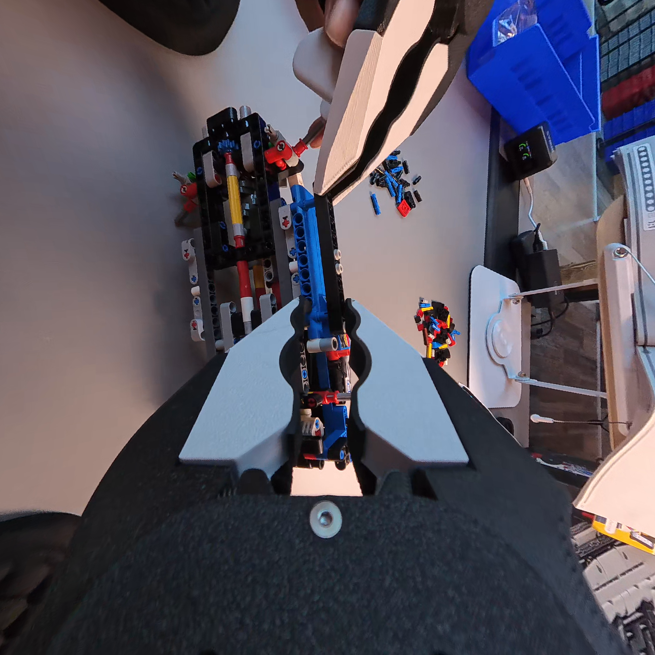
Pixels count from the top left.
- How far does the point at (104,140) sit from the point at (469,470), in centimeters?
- 28.1 cm
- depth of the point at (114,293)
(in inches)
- 7.5 in
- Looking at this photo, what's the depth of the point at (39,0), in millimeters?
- 178 mm
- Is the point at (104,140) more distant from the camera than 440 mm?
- no
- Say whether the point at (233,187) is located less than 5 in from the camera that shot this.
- no
